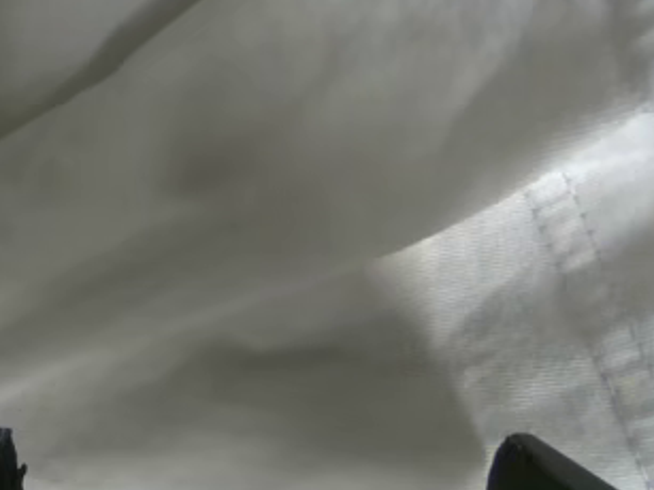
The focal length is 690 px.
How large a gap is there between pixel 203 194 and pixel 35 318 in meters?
0.05

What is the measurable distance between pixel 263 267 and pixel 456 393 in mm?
43

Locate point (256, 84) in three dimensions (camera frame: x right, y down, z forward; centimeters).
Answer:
(-1.2, -2.8, 11.8)

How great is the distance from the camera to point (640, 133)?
0.11 meters

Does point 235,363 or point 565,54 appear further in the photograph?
point 235,363

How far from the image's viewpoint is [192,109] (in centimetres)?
12.3

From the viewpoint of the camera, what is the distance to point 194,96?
0.400ft

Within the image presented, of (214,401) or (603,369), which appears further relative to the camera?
(214,401)

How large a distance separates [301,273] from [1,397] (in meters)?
0.08

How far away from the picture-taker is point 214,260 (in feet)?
0.44

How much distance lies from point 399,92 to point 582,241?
38 millimetres

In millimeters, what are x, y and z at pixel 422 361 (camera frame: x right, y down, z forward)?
(17, 21, 132)

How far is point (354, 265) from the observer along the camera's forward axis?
128 mm

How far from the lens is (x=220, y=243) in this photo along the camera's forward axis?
0.13 m

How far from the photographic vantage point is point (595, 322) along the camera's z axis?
0.12 meters

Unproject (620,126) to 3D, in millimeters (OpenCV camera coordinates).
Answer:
(44, -18, 109)

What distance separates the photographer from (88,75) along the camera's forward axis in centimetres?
12.4

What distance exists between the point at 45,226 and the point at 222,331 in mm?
44

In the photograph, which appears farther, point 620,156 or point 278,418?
point 278,418

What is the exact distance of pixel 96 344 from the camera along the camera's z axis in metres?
0.15

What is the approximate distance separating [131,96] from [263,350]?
5.6 cm
